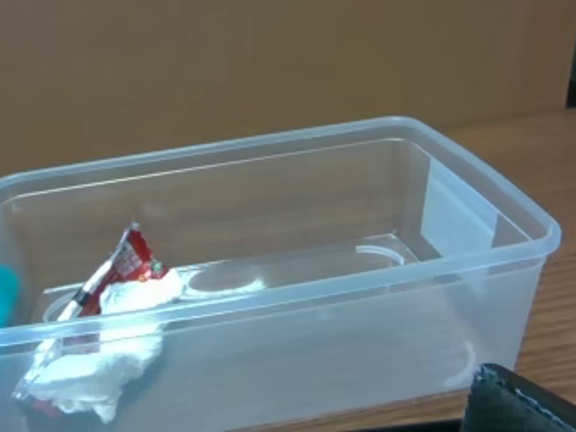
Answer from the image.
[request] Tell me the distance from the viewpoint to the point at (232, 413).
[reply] approx. 305 mm
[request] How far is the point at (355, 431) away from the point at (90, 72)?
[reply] approx. 438 mm
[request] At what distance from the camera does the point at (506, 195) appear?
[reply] approx. 332 mm
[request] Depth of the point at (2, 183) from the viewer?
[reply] approx. 373 mm
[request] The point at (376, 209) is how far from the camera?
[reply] approx. 464 mm
